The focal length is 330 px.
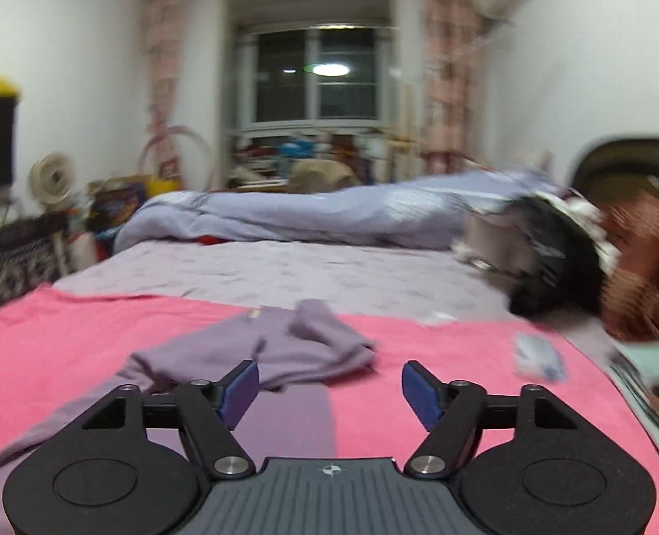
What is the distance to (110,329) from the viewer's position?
48.3 centimetres

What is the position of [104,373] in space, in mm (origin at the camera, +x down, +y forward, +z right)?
(137, 358, -303)

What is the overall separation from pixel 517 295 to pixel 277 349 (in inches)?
19.41

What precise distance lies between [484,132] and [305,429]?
8.540ft

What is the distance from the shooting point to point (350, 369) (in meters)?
0.40

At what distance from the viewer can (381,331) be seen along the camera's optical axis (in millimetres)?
544

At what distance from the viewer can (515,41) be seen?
1637 mm

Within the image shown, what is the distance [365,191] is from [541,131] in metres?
1.33

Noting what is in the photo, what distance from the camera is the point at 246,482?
0.05 m

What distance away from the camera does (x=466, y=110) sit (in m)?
2.03

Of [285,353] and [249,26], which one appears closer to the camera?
[285,353]

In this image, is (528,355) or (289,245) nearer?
(528,355)

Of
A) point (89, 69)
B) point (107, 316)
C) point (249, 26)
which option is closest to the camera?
point (107, 316)

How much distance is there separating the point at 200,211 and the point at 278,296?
63.8cm

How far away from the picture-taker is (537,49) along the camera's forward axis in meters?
1.41

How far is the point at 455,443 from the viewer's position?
61 mm

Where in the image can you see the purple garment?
(252,351)

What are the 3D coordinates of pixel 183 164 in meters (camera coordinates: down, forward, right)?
(-0.858, 2.460, -1.185)
